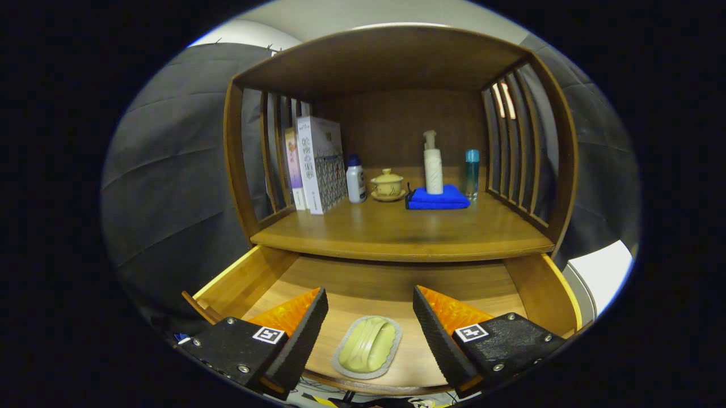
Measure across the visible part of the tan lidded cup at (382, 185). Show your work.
Actual size ≈ 8.2 cm
Opposite edges: (369, 187), (402, 183)
Apparent size = √((402 − 369)² + (187 − 183)²) = 33 px
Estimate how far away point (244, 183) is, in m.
0.285
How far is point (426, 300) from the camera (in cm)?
11.3
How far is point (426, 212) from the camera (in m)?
0.364
